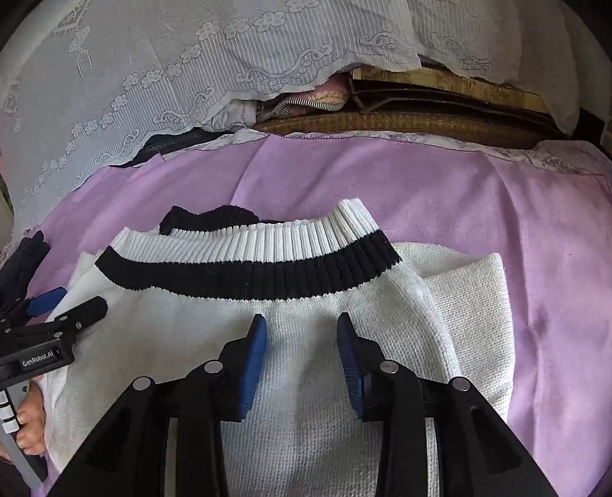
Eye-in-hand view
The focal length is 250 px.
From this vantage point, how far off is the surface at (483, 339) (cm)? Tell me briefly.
Relative to the camera, the surface at (483, 339) sits at a depth of 9.6 centimeters.

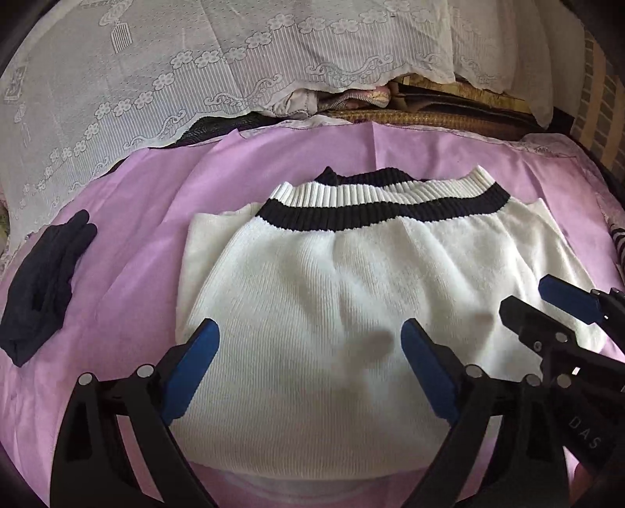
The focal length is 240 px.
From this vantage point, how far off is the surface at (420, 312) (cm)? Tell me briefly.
Relative to the camera, the surface at (420, 312) sits at a depth of 13.4 centimeters.

